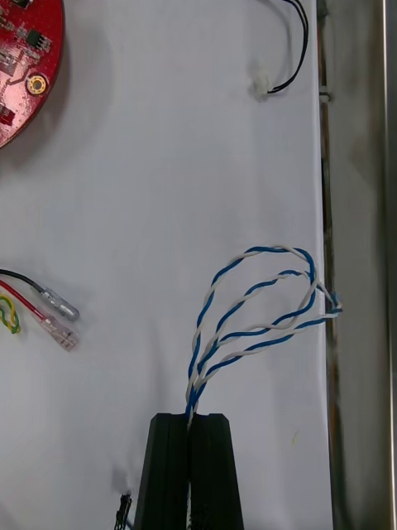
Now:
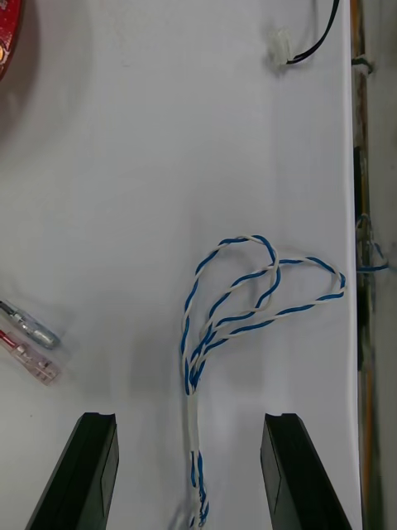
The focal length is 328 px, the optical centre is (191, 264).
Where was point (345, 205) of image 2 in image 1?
[314, 207]
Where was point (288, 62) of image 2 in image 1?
[268, 92]
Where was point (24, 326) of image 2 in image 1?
[52, 301]
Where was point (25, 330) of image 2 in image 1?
[52, 305]
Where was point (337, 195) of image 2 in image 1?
[307, 199]
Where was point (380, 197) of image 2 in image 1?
[341, 200]
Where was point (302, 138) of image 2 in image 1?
[279, 152]
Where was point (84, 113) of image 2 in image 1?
[104, 129]
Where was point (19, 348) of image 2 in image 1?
[47, 320]
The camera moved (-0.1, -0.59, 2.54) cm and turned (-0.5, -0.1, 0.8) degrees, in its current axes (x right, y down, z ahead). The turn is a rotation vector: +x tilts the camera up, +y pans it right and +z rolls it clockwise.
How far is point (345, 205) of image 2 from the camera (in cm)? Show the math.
Match in image 1: (314, 207)
Lens distortion: small
Without the rotation = (314, 207) rotated by (0.5, 0.1, -0.8) degrees = (314, 202)
Disparity in x = 314 − 345 = -31 px
Pixels from centre = 314 − 191 = 123 px
Depth = (focal length × move right − pixels from centre × move ahead) / disparity = (328 × (-0.1) − 123 × 2.54) / (-31) = (-32.8 − 312.42) / (-31) = -345.22 / (-31) = 11.1 cm
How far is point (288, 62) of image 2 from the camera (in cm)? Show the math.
Match in image 1: (268, 92)
Lens distortion: small
Without the rotation = (268, 92) rotated by (0.5, 0.1, -0.8) degrees = (267, 87)
Disparity in y = 87 − 62 = 25 px
Pixels from centre = 87 − 264 = -177 px
Depth = (focal length × move down − pixels from centre × move ahead) / disparity = (328 × (-0.59) − (-177) × 2.54) / 25 = (-193.52 − (-449.58)) / 25 = 256.06 / 25 = 10.2 cm
